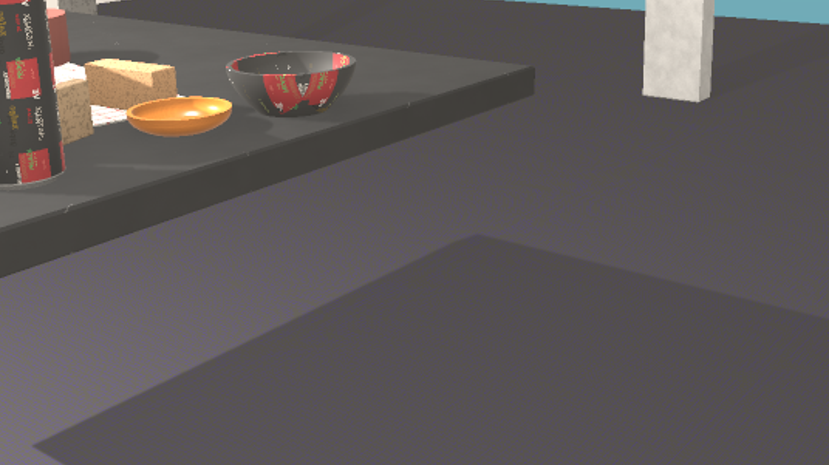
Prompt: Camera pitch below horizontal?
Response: 20 degrees

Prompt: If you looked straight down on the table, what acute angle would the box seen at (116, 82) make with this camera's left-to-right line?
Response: 34 degrees

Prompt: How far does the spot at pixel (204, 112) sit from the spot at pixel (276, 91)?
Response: 0.064 m

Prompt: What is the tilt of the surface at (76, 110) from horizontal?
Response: 90 degrees

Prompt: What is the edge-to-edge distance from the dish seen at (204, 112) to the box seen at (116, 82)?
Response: 0.008 m

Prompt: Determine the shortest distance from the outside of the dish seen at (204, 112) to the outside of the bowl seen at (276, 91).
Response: 0.012 m

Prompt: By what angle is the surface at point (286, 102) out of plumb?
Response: 37 degrees

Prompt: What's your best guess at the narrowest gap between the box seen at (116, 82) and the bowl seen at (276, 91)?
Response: 0.041 m

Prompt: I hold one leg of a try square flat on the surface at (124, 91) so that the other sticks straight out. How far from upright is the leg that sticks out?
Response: 90 degrees

